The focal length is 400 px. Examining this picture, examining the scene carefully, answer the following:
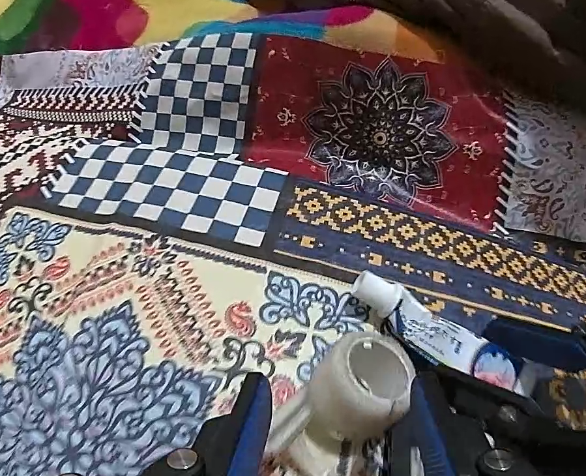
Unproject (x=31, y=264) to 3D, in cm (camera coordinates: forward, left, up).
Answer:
(18.6, 14.5, -1.0)

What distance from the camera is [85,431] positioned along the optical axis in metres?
0.137

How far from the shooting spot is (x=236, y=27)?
0.968 ft

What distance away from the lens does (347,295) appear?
18.9cm

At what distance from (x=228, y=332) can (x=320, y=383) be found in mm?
52

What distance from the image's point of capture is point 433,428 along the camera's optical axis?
0.087 m

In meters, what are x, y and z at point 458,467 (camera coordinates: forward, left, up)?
(0.071, -0.035, -0.049)

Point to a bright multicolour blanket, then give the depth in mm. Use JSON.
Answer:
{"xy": [101, 0], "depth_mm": 363}

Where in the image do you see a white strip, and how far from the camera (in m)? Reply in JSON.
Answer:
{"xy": [316, 466], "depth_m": 0.135}

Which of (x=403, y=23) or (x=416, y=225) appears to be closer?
(x=416, y=225)

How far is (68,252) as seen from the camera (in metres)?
0.193

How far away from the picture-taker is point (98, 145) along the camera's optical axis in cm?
24.7

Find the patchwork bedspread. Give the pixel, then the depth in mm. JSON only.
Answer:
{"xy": [94, 267], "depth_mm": 187}

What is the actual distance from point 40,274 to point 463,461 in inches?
8.20

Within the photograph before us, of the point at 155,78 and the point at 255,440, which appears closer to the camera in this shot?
the point at 255,440

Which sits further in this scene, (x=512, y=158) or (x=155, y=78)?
(x=155, y=78)

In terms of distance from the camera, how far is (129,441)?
0.452 ft

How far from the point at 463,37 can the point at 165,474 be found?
1.044ft

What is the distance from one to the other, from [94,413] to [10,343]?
6.3 centimetres

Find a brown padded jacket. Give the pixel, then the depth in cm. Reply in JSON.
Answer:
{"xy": [538, 13], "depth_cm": 22.0}

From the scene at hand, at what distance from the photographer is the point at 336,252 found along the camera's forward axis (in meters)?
0.204

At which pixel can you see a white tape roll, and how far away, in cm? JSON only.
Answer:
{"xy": [365, 388], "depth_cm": 13.1}
